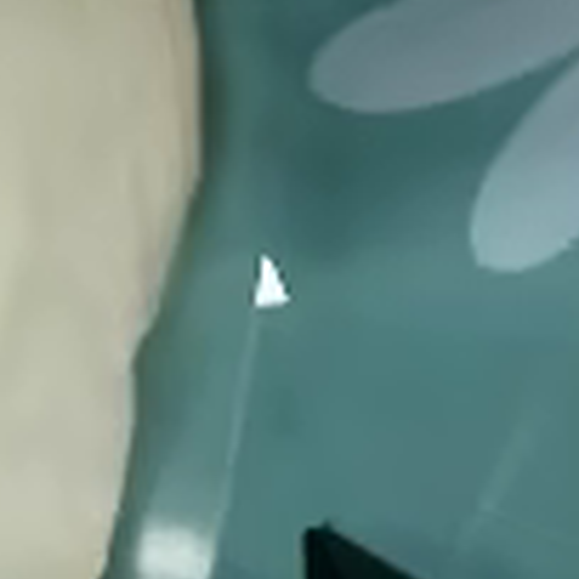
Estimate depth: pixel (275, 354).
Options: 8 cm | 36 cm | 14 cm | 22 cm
22 cm
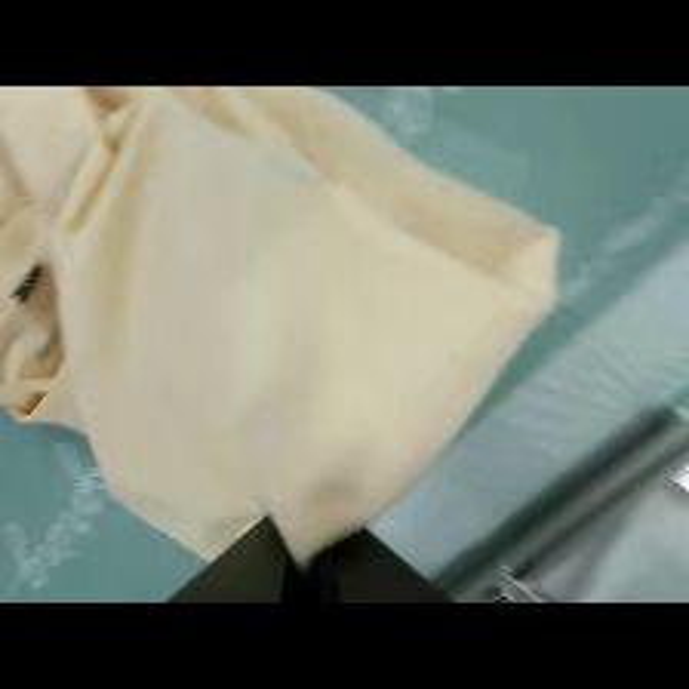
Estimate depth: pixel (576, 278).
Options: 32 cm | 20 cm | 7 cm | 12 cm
32 cm
